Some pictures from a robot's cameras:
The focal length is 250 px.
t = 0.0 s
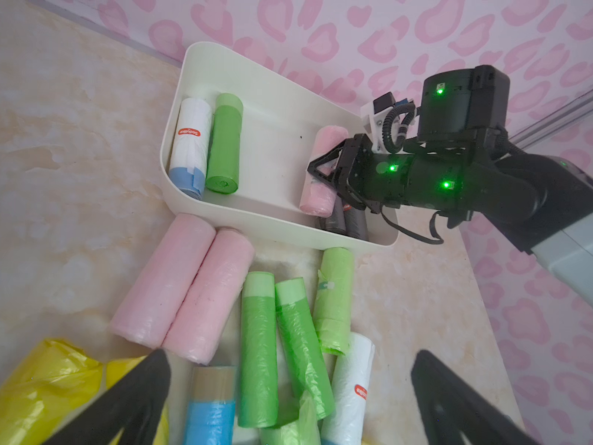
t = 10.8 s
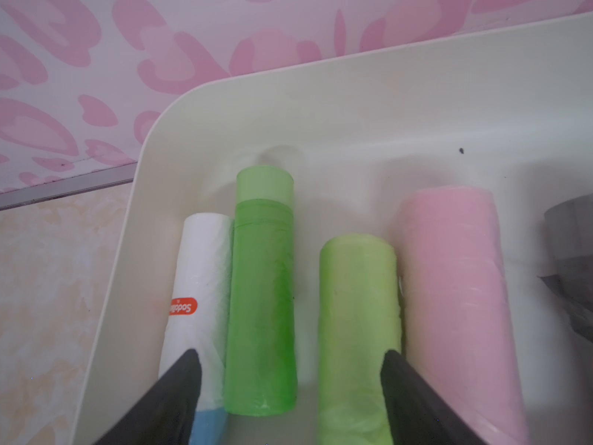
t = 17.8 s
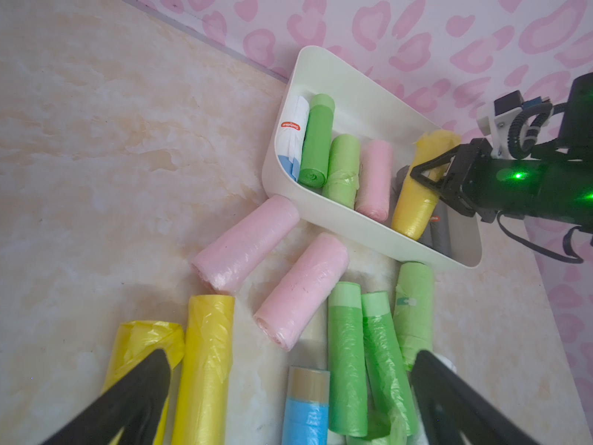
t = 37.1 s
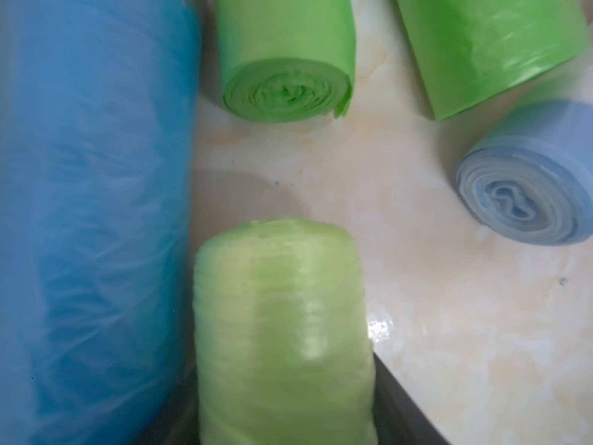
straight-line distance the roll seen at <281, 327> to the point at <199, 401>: 1.4 in.
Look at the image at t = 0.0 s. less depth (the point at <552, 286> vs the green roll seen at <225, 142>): The green roll seen at <225, 142>.
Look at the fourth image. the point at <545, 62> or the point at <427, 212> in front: The point at <545, 62>.
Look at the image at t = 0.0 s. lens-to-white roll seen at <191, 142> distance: 12.2 in.
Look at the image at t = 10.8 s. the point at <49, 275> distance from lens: 9.6 in.
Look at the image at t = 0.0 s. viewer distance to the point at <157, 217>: 11.9 in.
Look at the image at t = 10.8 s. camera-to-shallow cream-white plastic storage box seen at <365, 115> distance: 7.2 in.
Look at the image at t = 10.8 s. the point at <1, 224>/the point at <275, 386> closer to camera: The point at <275, 386>.
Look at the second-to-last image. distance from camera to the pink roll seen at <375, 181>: 15.2 in.
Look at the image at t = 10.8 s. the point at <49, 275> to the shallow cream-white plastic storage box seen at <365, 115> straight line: 13.0 in.
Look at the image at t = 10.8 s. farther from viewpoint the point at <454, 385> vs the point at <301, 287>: The point at <301, 287>.
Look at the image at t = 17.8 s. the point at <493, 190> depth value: 11.0 in.
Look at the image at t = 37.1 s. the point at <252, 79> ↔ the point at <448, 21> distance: 2.5 in.
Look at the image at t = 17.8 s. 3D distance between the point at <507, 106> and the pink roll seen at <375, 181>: 6.6 in.
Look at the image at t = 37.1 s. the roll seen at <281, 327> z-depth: 2.2 in.
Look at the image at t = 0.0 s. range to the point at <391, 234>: 16.0 in.
